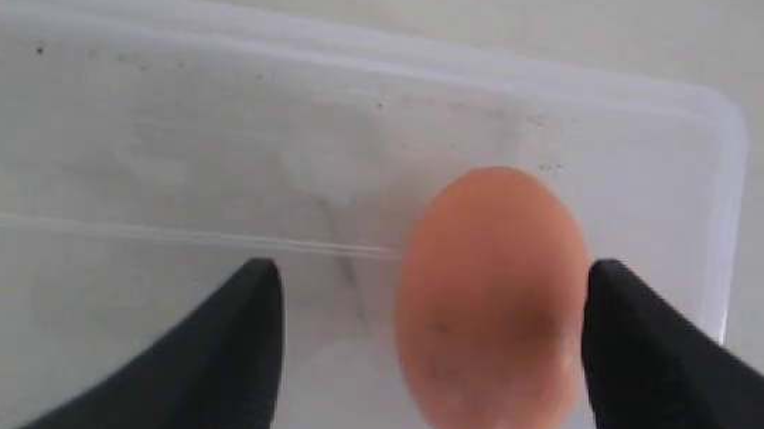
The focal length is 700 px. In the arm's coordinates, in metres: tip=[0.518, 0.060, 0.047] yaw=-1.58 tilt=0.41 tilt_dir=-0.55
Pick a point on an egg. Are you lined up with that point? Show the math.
Egg: at (491, 307)
Spot straight below the gripper: (426, 288)
Gap right in the image ≈ 0.011 m
Gap up in the image ≈ -0.003 m
Image right, in the arm's axes = (cos(yaw), sin(yaw)) = (cos(-1.58), sin(-1.58)) = (-0.009, -1.000)
Image up, in the arm's axes = (-sin(yaw), cos(yaw)) = (1.000, -0.009)
Move = gap right * image right + gap up * image up = 0.011 * (-0.009, -1.000) + (-0.003) * (1.000, -0.009) = (-0.003, -0.011) m
Goal = tip + move = (0.518, 0.060) + (-0.003, -0.011) = (0.515, 0.049) m
Length of the move = sqrt((-0.003)^2 + (-0.011)^2) = 0.011 m
Lined up (within 0.02 m)? 0.011 < 0.02, so yes
